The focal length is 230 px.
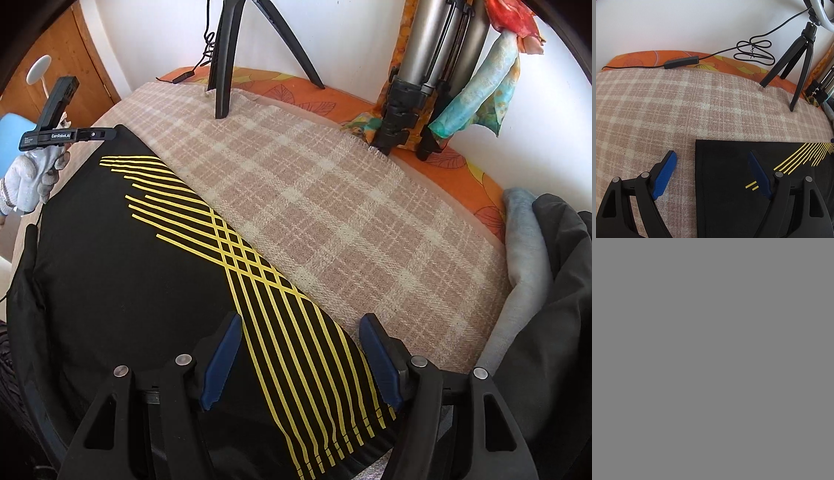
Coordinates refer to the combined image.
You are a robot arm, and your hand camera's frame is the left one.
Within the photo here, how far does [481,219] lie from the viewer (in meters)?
0.15

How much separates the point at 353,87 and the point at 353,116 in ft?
0.20

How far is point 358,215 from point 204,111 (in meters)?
0.23

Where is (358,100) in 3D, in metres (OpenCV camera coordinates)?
(0.068, -0.179, 0.213)

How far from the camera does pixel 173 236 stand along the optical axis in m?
0.15

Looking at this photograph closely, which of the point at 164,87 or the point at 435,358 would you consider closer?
the point at 435,358

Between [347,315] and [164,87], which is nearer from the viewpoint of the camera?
[347,315]

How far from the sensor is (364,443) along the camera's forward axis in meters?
0.09

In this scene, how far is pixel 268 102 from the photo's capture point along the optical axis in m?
0.21

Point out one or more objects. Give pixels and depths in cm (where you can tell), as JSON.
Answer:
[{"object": "pants", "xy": [148, 276], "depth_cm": 13.9}, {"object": "coloured cloth", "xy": [484, 87]}]

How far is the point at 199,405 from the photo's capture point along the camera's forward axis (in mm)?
60

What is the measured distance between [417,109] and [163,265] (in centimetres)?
21.0

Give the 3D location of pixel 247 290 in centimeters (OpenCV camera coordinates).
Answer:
(-3.1, 2.1, 13.4)

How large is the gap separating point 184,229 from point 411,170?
18.7 centimetres

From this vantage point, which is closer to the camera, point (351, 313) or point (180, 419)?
point (180, 419)

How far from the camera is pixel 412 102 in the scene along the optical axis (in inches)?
4.51

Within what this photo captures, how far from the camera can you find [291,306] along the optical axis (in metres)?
0.13

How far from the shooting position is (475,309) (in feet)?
0.39
